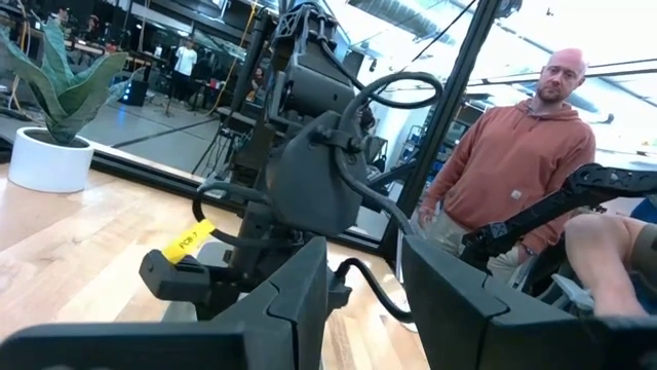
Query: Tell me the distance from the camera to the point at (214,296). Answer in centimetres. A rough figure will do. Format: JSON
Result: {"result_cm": 26}
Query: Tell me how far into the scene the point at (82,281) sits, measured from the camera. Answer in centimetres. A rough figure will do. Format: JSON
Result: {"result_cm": 36}
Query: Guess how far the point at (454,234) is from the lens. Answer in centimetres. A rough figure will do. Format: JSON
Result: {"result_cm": 165}
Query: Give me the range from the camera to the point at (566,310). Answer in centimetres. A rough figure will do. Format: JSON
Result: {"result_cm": 147}
